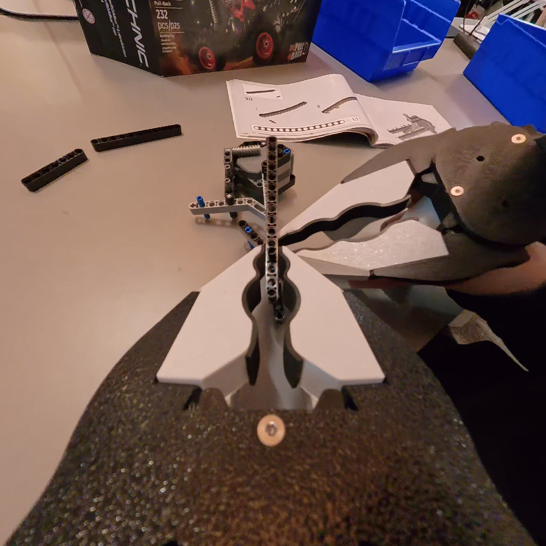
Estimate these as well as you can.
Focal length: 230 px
Query: So how far away from us is the spot at (114,464) in this picture in centimetres? No need to be exact. Just the number.
Result: 4
Query: Is the distance from the camera to the spot at (473,111) smaller than the distance from the camera to the spot at (371,53)?
Result: No.
Query: From this vantage point, how far off is the spot at (201,126) in centimetres? No need to be exact. Just the number.
Result: 27
